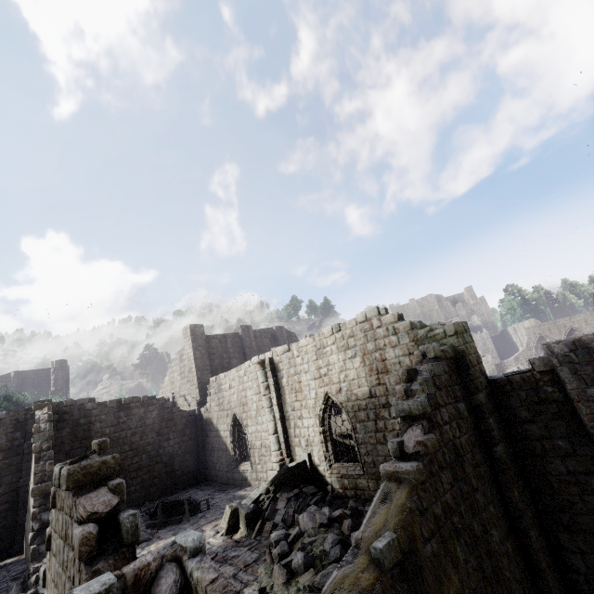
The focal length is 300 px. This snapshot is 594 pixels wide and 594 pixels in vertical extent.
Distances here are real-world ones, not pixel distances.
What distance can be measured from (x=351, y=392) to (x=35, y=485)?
13.8 metres

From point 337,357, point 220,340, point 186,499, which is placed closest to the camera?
point 337,357

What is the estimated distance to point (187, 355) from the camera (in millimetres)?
24891

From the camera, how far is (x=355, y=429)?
12180 mm

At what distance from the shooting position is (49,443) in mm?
13523

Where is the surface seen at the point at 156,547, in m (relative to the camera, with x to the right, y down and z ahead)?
(-5.47, 9.73, 11.55)

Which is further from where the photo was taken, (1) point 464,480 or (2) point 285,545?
(2) point 285,545

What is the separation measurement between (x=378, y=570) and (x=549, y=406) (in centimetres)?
743

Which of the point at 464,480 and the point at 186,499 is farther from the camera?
the point at 186,499

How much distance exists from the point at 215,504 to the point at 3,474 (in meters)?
11.2

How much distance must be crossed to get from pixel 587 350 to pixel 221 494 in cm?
1834

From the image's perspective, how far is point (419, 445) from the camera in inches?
268

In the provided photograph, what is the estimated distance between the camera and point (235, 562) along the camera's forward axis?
8961 mm

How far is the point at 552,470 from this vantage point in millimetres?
8570

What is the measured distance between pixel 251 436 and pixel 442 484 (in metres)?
13.2

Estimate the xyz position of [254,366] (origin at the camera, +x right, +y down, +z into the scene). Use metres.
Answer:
(-2.51, 4.11, 17.66)

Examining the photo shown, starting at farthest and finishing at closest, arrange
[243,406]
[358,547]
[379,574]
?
[243,406] > [358,547] > [379,574]

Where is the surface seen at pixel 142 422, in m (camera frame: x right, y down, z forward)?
(-10.54, 8.57, 20.25)

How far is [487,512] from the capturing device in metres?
7.42

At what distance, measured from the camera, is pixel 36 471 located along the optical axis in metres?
12.8

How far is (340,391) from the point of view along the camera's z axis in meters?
12.9

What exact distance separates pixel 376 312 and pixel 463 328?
3.09 meters
